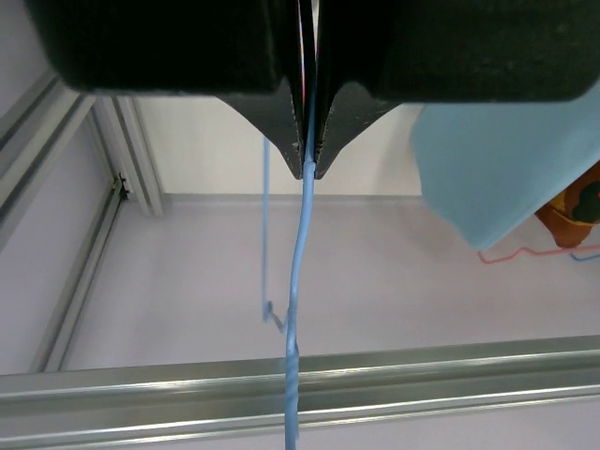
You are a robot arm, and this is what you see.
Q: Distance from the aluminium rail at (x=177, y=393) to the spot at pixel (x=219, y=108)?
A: roughly 504 mm
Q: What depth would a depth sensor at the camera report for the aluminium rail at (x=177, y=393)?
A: roughly 191 mm
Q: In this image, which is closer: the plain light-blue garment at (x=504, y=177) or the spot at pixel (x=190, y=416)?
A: the spot at pixel (x=190, y=416)
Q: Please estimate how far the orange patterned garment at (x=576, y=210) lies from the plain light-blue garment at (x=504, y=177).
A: roughly 122 mm
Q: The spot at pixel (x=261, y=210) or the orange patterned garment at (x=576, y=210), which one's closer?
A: the orange patterned garment at (x=576, y=210)
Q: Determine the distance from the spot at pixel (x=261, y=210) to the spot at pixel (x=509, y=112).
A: roughly 484 mm
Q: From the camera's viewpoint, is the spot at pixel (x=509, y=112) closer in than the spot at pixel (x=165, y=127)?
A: yes
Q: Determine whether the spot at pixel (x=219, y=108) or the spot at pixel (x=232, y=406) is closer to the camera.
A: the spot at pixel (x=232, y=406)
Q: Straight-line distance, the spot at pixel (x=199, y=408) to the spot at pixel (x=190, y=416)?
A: roughly 5 mm
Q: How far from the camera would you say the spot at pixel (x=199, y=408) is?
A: roughly 186 mm
